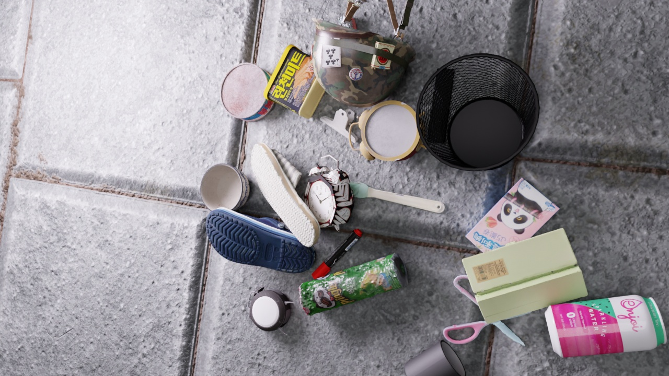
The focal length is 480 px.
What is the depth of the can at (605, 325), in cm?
80.8
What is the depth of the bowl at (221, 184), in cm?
111.8
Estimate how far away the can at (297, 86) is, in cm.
105.7
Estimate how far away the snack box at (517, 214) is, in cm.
89.6
